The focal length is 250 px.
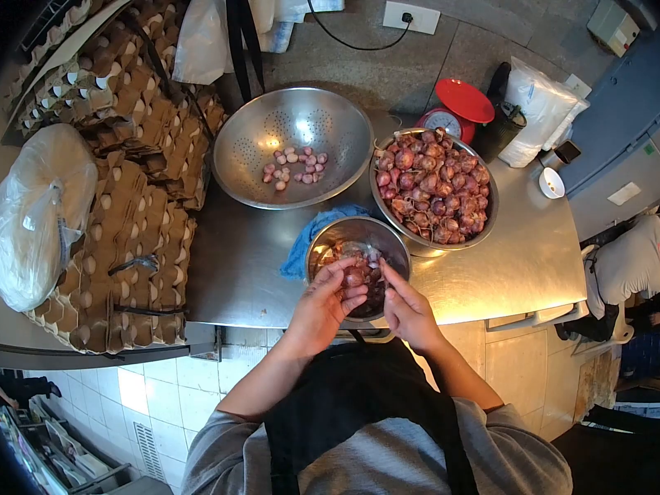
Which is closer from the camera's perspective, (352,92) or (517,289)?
(517,289)

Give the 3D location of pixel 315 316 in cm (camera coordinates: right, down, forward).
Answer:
(-1.9, 8.9, 31.6)

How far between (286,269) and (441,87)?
0.57 meters

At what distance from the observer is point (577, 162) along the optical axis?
20.09 inches

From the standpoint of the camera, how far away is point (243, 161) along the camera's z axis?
56.6 cm

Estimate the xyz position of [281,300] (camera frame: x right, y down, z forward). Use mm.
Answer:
(-101, 111, 517)

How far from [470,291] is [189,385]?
1.62 metres

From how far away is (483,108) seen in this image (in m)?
0.48

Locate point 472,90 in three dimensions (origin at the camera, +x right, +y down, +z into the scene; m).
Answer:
(0.361, -0.412, 0.483)

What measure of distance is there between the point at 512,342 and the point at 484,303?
1.15 metres

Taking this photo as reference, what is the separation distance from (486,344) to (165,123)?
5.700 feet

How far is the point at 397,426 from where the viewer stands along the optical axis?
0.20m

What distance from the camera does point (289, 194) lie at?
601 millimetres

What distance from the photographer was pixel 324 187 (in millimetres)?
598

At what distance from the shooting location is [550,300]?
51.1 cm

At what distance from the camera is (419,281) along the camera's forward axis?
54.0 cm

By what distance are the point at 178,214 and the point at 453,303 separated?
651 millimetres

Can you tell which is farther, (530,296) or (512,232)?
(512,232)

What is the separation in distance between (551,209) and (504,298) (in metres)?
0.40

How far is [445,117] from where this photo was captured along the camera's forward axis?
0.56 m
